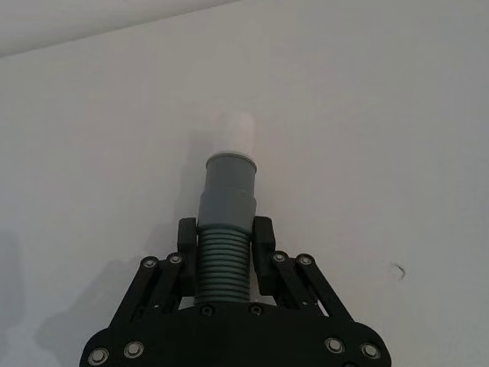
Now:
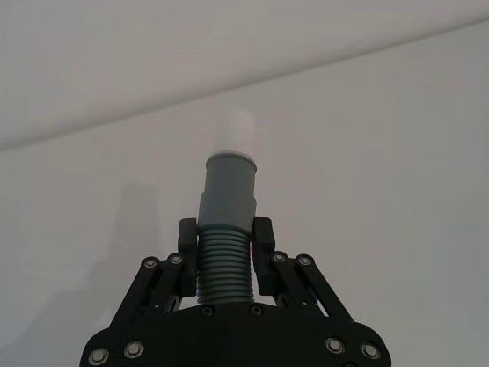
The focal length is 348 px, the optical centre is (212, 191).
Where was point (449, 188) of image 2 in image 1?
out of view
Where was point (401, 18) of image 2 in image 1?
out of view
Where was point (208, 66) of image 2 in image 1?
out of view
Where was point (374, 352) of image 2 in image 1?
on the gripper
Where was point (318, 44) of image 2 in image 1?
out of view
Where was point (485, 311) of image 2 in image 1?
out of view
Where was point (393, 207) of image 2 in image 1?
out of view
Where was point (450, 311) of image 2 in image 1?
out of view
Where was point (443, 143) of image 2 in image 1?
out of view
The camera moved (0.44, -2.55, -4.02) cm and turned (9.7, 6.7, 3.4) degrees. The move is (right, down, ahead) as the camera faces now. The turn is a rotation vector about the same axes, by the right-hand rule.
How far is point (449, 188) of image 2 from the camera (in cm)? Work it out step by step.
Match in image 1: out of view, so can't triangulate
Depth by eye ≈ 26.6 cm
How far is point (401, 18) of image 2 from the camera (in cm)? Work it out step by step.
Match in image 1: out of view, so can't triangulate
Depth by eye ≈ 39.9 cm
